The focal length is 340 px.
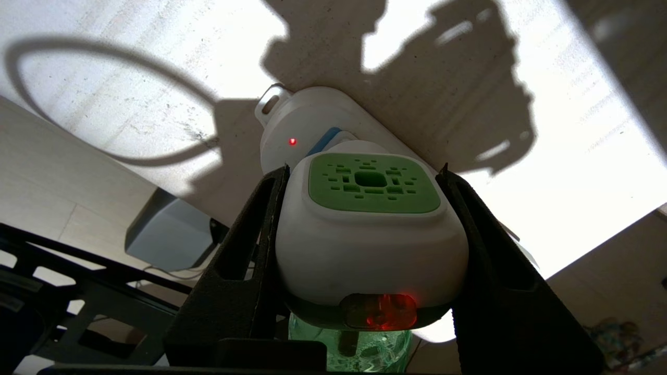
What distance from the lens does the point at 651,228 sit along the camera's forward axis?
1215 millimetres

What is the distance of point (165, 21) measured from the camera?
5.65 inches

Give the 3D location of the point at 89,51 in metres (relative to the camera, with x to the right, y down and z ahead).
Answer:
(-0.108, -0.062, 0.149)

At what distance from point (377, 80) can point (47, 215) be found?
131.7cm

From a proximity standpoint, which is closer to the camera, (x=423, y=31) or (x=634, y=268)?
(x=423, y=31)

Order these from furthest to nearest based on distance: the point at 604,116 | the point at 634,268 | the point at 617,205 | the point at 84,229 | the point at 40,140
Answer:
1. the point at 634,268
2. the point at 84,229
3. the point at 40,140
4. the point at 617,205
5. the point at 604,116

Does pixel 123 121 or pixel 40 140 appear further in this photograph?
pixel 40 140

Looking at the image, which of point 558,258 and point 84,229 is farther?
point 84,229

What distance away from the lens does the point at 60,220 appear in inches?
42.79

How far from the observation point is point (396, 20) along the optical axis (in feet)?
0.484

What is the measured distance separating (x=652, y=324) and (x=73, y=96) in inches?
83.01

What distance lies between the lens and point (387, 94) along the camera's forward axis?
166 mm

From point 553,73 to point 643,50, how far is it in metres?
0.042

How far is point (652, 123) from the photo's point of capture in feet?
0.586

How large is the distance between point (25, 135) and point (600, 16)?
4.083 feet

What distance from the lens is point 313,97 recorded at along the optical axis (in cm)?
15.0

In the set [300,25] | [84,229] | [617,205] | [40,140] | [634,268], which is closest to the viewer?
[300,25]

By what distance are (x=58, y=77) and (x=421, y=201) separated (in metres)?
0.174

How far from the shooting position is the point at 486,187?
0.198 m

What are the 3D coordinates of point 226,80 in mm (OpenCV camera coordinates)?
(-50, -52, 159)

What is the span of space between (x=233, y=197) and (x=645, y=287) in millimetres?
1854

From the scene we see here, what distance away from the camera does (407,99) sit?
0.167 metres

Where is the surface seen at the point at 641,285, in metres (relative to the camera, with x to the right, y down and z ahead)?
(1.280, 0.390, 1.382)
